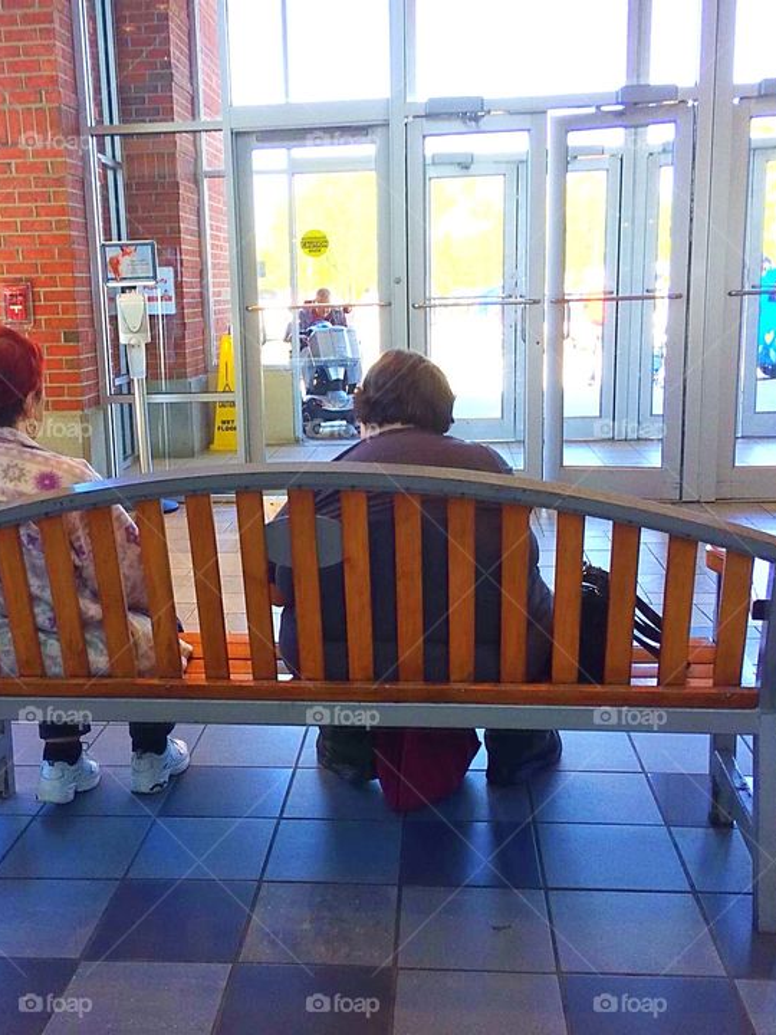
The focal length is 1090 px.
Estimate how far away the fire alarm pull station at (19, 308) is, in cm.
663.3
